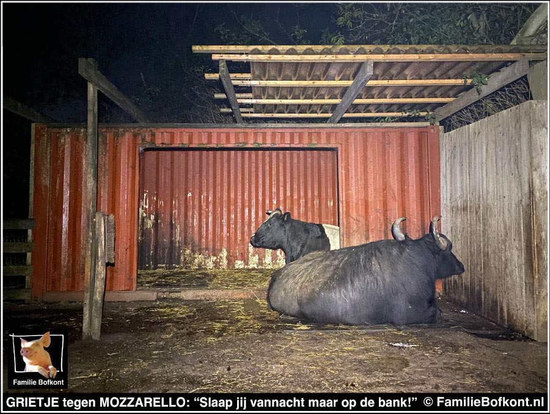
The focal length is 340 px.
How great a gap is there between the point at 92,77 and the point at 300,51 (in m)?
2.95

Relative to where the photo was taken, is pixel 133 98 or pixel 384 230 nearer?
pixel 384 230

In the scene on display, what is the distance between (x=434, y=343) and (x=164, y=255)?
8005 mm

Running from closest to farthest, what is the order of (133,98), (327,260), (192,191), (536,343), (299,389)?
(299,389), (536,343), (327,260), (192,191), (133,98)

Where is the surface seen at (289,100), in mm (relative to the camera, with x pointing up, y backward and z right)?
(2035, -6598, 287)

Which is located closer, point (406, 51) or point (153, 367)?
point (153, 367)

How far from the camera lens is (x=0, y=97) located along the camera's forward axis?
8.66 ft

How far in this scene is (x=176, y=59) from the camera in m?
16.9

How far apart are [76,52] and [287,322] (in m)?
17.9

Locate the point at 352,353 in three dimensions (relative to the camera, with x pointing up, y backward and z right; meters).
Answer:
(-1.76, -4.14, 0.94)

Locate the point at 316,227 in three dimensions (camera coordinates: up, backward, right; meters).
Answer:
(-0.50, -8.23, 1.00)

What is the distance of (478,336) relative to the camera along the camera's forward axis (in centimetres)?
470

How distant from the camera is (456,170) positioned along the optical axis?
21.7 ft

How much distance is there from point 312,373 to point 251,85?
438 centimetres

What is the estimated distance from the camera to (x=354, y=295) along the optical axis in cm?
521

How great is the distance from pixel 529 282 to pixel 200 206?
26.7 feet

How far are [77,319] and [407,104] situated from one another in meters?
7.31

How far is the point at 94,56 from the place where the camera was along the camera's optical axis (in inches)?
696

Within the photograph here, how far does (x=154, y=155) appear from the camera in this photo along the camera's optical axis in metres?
10.5

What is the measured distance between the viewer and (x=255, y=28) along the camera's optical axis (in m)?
10.6

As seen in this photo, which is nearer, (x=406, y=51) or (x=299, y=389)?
(x=299, y=389)

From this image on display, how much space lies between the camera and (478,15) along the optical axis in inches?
299

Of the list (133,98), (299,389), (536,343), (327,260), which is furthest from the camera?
(133,98)
